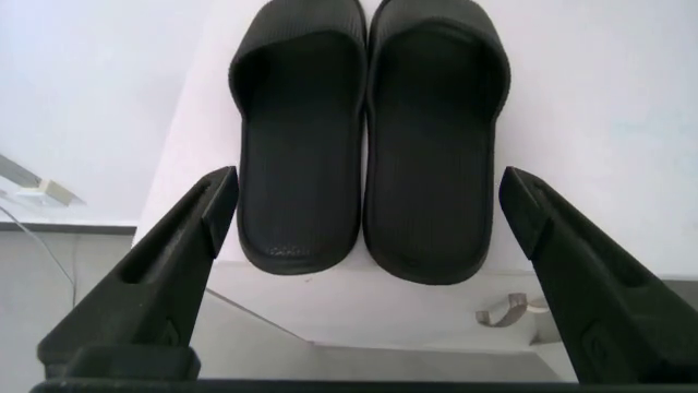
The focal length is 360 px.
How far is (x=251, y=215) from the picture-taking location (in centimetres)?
19.8

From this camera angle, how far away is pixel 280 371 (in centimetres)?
72.7

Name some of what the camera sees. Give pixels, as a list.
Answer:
- white cabinet (611, 164)

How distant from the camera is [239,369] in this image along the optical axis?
74.6 centimetres

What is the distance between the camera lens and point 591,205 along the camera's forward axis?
0.688ft

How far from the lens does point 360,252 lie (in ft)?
0.677
